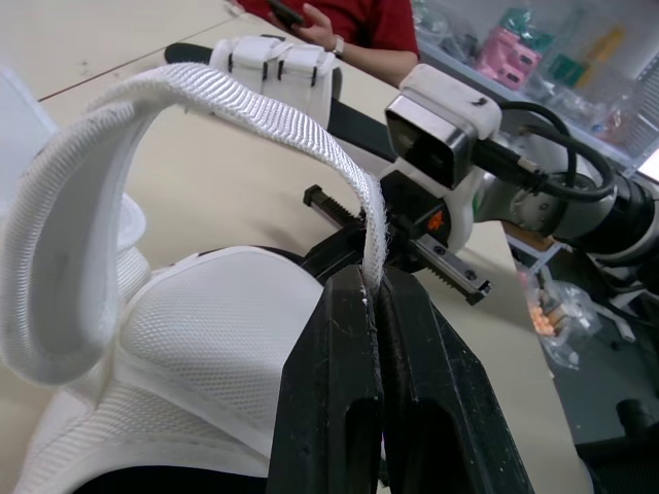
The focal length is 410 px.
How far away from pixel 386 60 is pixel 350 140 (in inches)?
28.13

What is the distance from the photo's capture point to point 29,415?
0.142m

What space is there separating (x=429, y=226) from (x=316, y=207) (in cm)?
7.4

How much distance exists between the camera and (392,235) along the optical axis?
8.10 inches

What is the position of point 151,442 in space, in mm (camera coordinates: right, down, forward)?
(-41, 45, 92)

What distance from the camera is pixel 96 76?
318 millimetres

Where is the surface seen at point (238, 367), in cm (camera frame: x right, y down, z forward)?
(-2.5, 3.3, 11.0)

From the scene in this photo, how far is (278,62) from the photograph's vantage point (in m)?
0.328

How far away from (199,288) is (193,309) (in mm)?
11

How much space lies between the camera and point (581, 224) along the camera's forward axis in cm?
28.1

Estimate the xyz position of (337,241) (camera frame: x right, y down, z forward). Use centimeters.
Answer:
(0.4, -0.3, 20.7)

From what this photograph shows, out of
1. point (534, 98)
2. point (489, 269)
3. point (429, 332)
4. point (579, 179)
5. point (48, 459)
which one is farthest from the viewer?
point (534, 98)

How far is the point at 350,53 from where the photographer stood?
92.4 cm

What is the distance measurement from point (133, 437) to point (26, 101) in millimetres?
115

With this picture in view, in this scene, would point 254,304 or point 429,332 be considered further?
point 254,304

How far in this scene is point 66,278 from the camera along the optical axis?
0.278ft

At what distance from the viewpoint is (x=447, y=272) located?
0.201 metres

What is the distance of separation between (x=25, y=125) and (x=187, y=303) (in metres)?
0.081

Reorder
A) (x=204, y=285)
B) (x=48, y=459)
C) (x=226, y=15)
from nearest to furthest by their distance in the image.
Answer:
1. (x=48, y=459)
2. (x=204, y=285)
3. (x=226, y=15)

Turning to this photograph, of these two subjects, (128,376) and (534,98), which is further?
(534,98)

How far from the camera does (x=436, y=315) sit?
7.2 centimetres

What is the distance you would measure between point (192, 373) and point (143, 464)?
2.2cm
